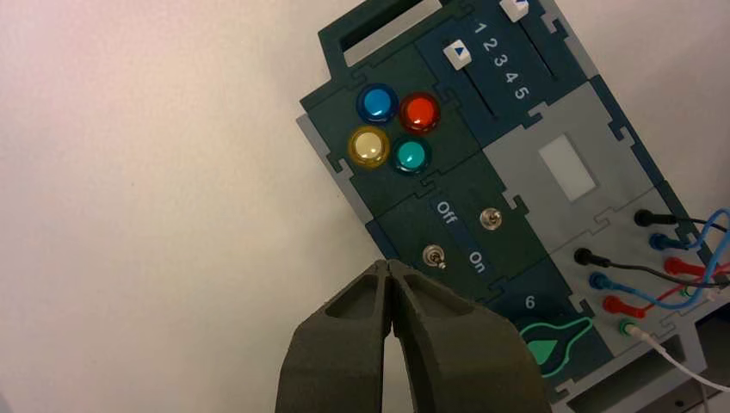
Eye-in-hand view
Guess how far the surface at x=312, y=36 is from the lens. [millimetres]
344
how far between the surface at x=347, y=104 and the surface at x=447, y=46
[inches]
3.5
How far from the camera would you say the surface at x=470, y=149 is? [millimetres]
287
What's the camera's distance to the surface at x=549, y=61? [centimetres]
28.3
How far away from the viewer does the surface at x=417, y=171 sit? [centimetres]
28.4
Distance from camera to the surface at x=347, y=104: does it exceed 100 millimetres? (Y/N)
Y
